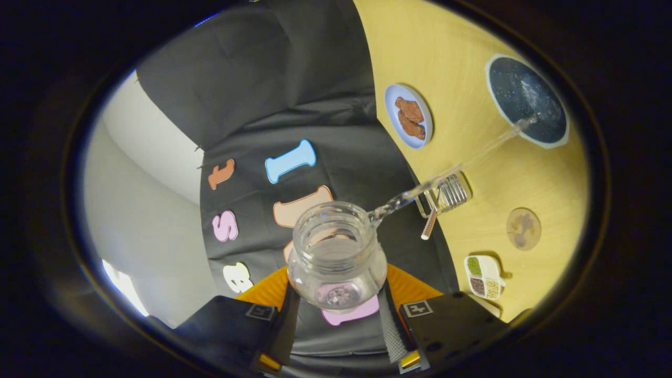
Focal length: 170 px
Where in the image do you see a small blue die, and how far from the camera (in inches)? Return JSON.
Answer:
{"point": null, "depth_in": null}
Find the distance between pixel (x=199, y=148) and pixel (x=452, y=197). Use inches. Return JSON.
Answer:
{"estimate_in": 66.9}
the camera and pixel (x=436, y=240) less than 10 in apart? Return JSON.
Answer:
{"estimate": false}
